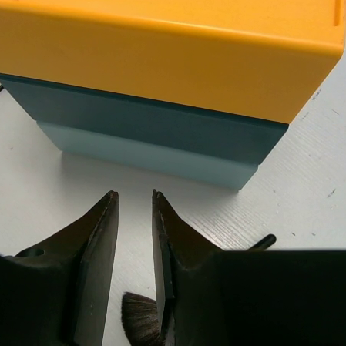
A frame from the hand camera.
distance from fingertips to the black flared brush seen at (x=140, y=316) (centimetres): 21
